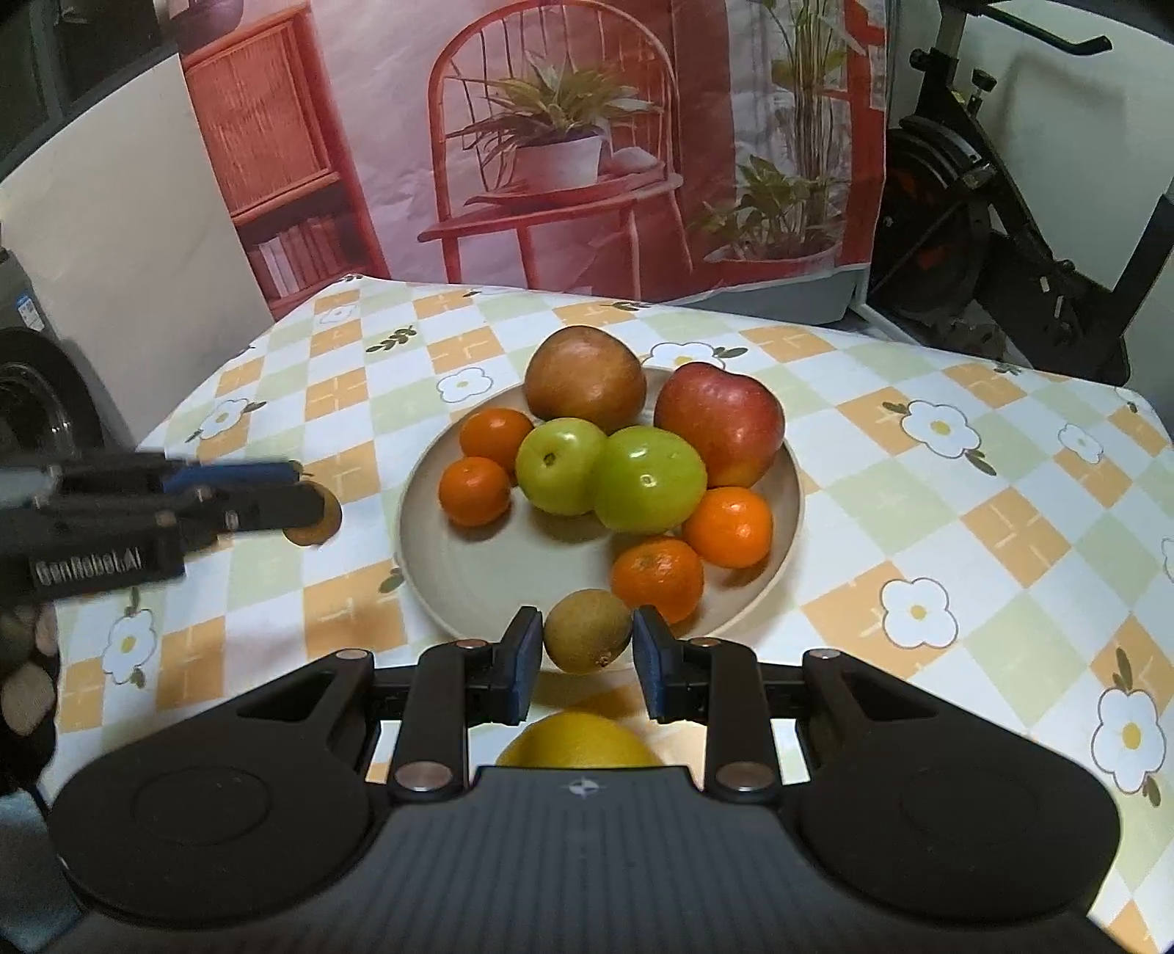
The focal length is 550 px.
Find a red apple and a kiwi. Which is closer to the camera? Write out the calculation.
Red apple: pixel (727, 415), depth ≈ 23.2 cm
Kiwi: pixel (588, 627), depth ≈ 13.7 cm
Comparison: 13.7 < 23.2
Answer: kiwi
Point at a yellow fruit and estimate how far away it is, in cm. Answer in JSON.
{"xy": [564, 740], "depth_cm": 15.2}
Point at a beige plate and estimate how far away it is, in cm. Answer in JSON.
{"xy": [470, 577], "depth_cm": 25.6}
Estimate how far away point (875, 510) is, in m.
0.254
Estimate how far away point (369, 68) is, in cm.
56.8
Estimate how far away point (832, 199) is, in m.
0.938
